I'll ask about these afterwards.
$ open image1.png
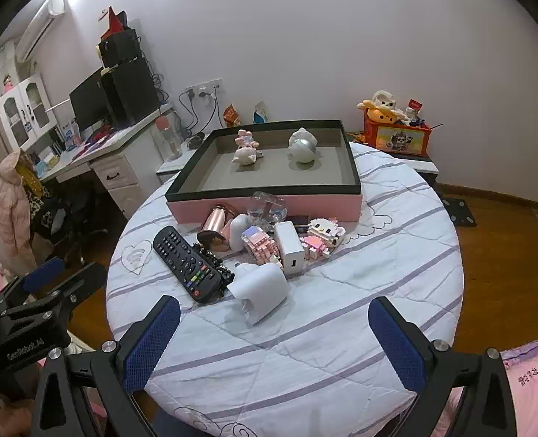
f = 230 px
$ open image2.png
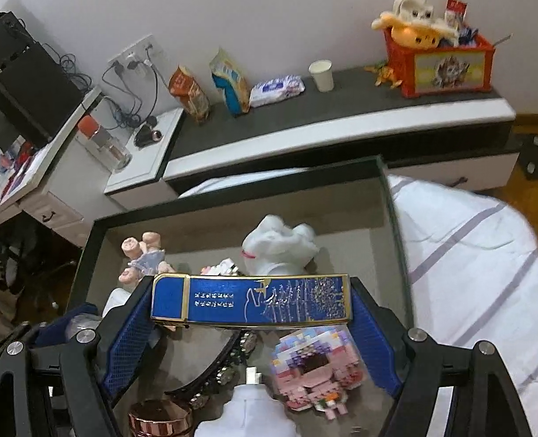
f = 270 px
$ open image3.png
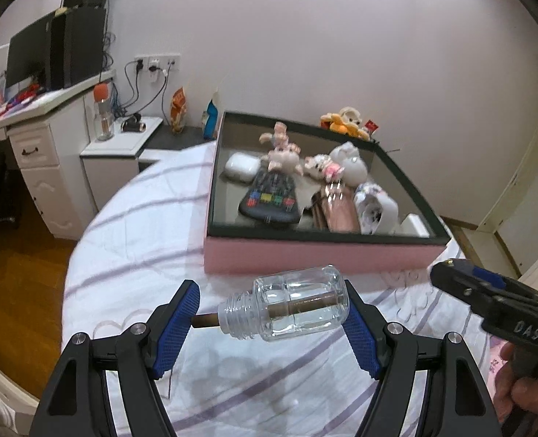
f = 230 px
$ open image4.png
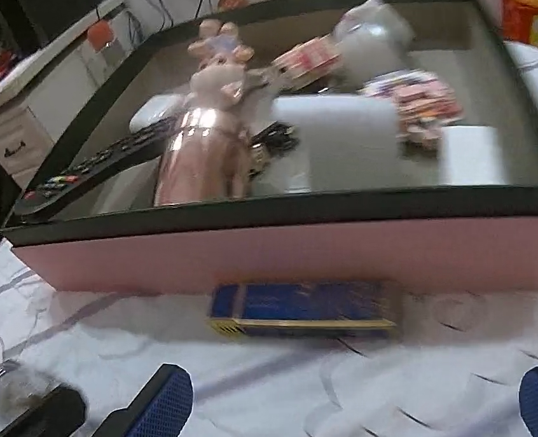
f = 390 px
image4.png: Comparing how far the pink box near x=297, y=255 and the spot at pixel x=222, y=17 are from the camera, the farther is the spot at pixel x=222, y=17.
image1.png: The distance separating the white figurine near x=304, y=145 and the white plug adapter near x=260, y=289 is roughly 27.2cm.
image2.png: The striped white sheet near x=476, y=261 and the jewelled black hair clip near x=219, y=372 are 20.1cm apart.
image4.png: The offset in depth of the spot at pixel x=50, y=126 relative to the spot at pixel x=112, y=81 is 62.6cm.
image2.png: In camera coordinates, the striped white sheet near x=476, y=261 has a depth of 15.4cm.
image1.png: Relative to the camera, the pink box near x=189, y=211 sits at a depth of 32.9cm.
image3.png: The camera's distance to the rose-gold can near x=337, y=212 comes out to 20.6cm.
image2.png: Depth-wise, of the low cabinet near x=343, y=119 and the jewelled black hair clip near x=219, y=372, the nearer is the jewelled black hair clip.
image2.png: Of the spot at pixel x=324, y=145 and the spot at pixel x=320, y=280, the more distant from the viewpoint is the spot at pixel x=324, y=145.
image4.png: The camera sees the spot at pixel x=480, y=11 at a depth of 21.7cm.
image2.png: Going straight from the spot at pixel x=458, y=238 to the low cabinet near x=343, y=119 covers 63.0cm.
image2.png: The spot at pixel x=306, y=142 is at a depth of 72.4cm.
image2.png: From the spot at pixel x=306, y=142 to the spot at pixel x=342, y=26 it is 45.6cm.
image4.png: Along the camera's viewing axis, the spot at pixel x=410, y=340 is 14.0cm out.
